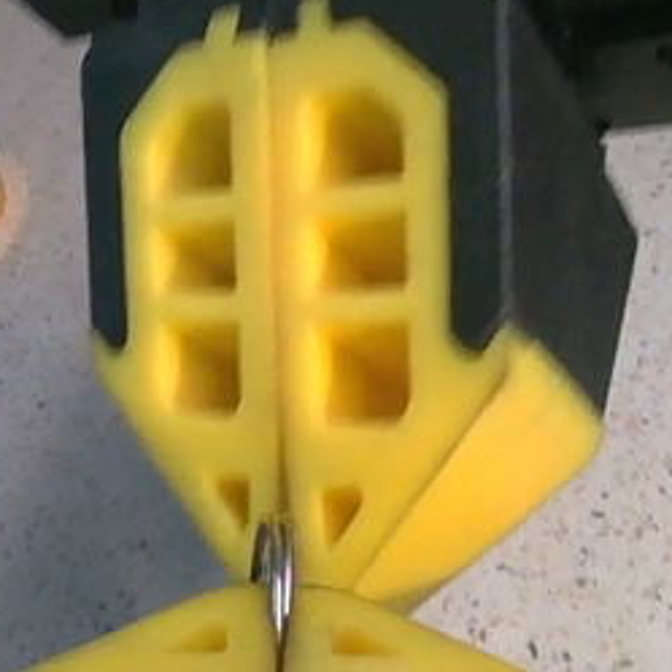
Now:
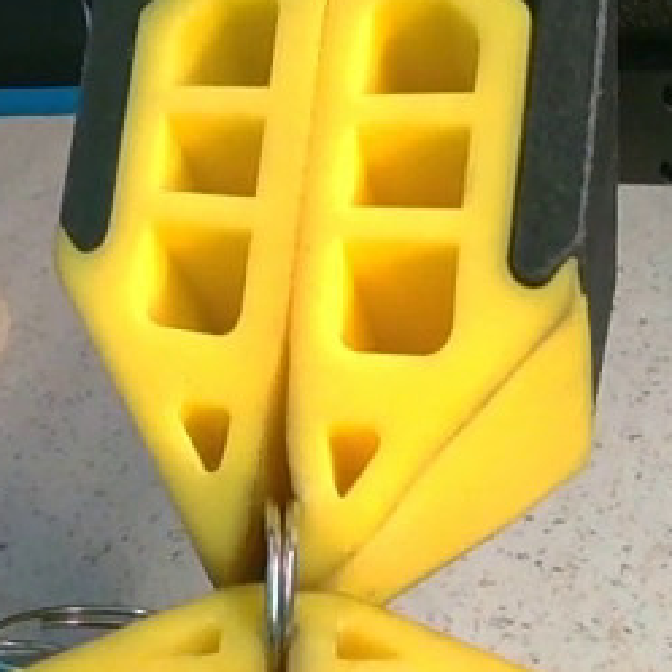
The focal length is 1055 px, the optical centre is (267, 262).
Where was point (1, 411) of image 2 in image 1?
[28, 276]
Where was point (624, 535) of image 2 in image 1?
[641, 330]
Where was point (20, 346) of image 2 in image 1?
[40, 211]
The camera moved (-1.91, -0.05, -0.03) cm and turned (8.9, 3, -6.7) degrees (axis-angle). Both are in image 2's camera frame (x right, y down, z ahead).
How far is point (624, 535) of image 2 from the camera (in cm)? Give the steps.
Same point in image 1: (641, 330)
Lens distortion: small
With the camera's turn undone = (641, 330) rotated by (-8.9, -3, 6.7) degrees = (568, 535)
Shift in x = 568 - 624 = -56 px
Pixels from centre = 568 - 267 = 301 px
Depth = (focal length * move right - pixels from centre * move ahead) / shift = (1055 * (-1.91) - 301 * (-0.03)) / (-56) = (-2015.05 - (-9.03)) / (-56) = -2006.02 / (-56) = 35.8 cm
